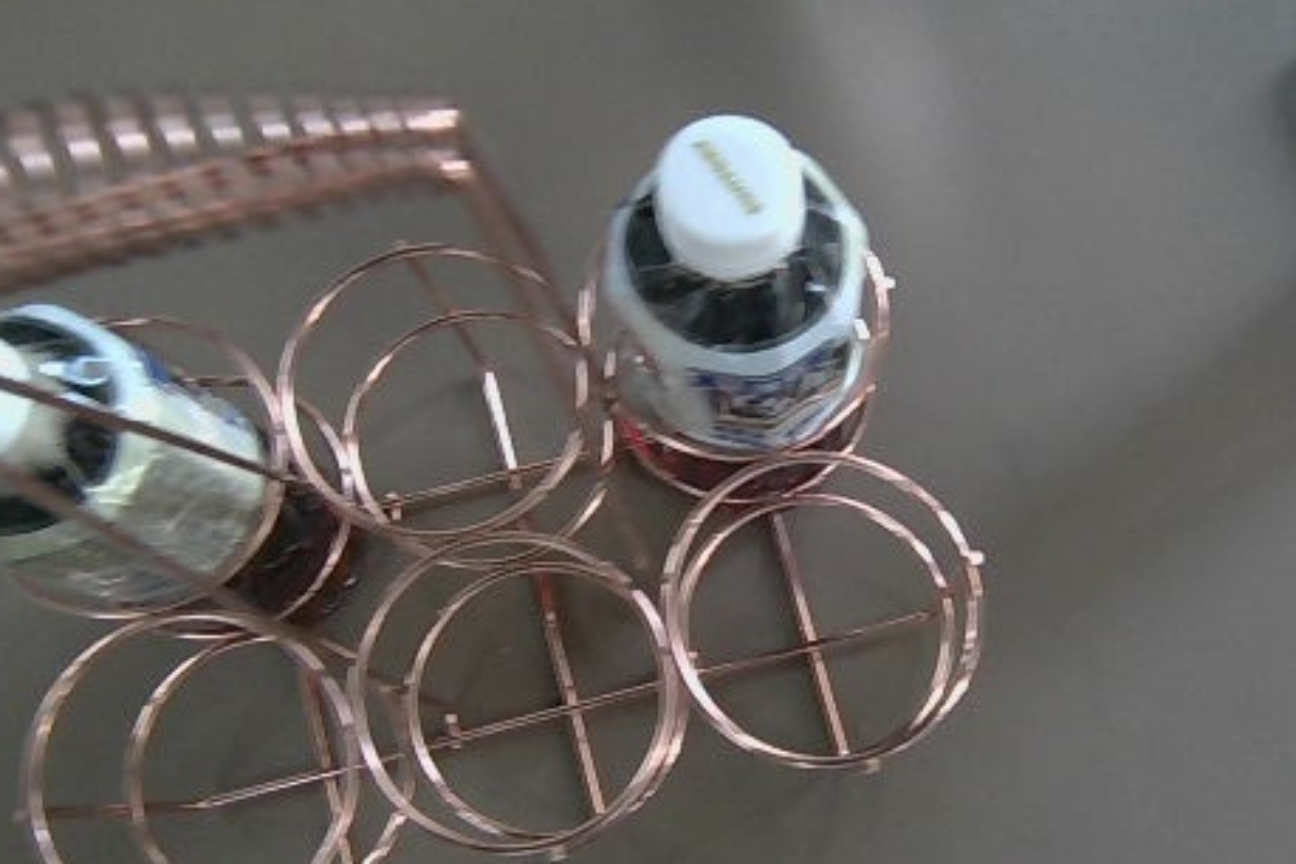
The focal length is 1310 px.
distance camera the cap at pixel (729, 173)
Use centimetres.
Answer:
27.1 cm.
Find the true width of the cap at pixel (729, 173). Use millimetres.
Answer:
31 mm.
